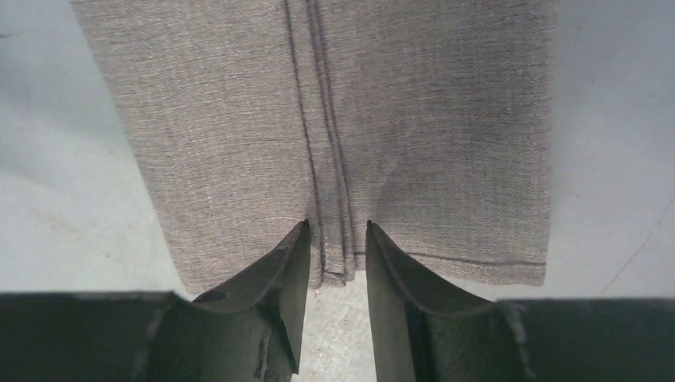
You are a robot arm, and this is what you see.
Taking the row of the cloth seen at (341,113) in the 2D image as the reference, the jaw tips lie below it.
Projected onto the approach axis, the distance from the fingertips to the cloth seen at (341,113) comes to 2.7 cm.
